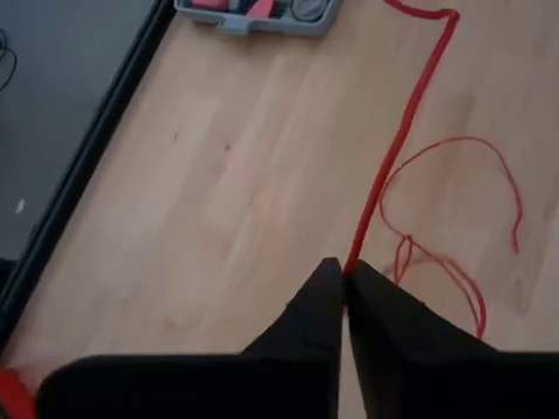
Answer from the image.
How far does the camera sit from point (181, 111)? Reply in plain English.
Along the camera's viewing axis, point (181, 111) is 45.0 cm out.
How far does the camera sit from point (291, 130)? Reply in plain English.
Along the camera's viewing axis, point (291, 130) is 39.0 cm out.
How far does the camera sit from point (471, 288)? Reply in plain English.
Along the camera's viewing axis, point (471, 288) is 29.0 cm out.
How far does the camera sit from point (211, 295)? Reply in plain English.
Along the camera's viewing axis, point (211, 295) is 36.9 cm out.
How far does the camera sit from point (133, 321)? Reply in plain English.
Along the camera's viewing axis, point (133, 321) is 39.1 cm out.
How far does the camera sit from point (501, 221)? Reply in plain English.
Along the camera's viewing axis, point (501, 221) is 29.6 cm out.
